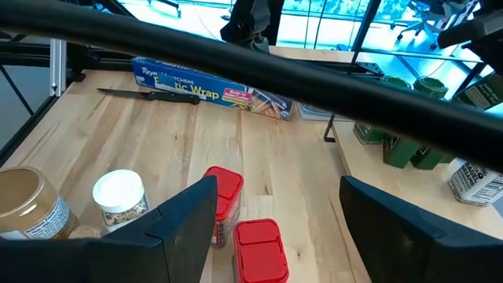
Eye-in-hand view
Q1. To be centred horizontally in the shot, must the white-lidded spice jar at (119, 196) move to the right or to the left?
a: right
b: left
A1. a

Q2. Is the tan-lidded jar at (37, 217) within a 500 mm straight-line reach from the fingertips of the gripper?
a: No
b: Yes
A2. b

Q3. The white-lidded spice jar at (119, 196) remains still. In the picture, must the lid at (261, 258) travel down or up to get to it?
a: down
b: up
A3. b

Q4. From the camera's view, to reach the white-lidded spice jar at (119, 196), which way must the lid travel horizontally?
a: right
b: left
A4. b

